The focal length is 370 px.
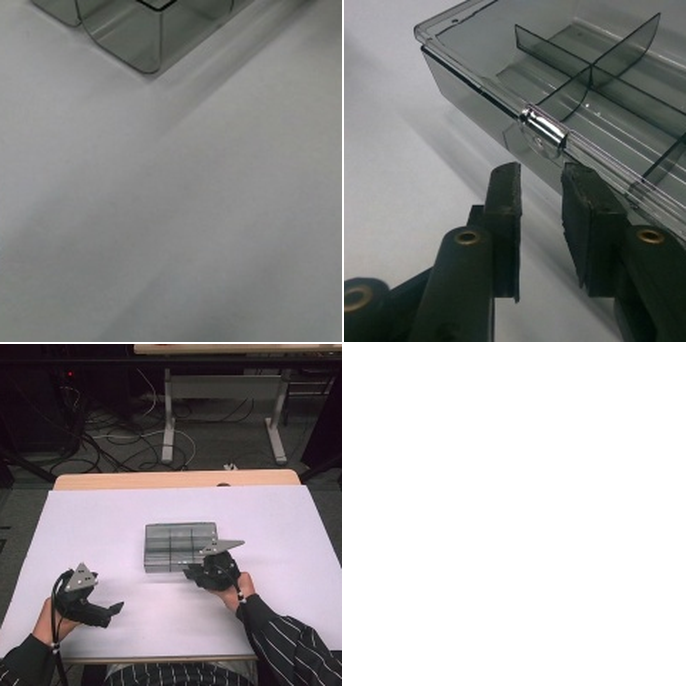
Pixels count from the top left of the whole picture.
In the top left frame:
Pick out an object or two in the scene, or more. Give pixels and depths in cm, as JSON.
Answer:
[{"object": "box", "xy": [146, 24], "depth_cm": 17.1}]

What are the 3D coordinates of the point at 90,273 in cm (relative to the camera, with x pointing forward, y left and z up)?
(14.5, 3.2, -4.1)

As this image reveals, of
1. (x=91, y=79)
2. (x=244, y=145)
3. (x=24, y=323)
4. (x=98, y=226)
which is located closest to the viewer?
(x=24, y=323)

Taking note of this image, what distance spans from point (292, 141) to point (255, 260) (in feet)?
0.208

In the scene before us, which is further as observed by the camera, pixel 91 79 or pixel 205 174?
pixel 91 79

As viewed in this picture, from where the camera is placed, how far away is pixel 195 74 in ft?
0.668

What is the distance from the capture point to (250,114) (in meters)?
0.190

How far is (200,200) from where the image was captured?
164 mm

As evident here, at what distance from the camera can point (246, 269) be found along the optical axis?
14.8 centimetres

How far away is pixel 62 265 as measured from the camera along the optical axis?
14.7 cm

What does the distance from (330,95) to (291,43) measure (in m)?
0.042

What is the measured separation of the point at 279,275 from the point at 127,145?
3.47 inches

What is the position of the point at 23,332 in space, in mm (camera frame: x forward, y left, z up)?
(133, 55, -60)

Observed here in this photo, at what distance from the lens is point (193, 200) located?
0.536ft

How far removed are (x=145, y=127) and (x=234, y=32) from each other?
87mm

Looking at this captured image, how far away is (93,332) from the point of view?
134mm

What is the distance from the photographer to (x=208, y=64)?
0.208m
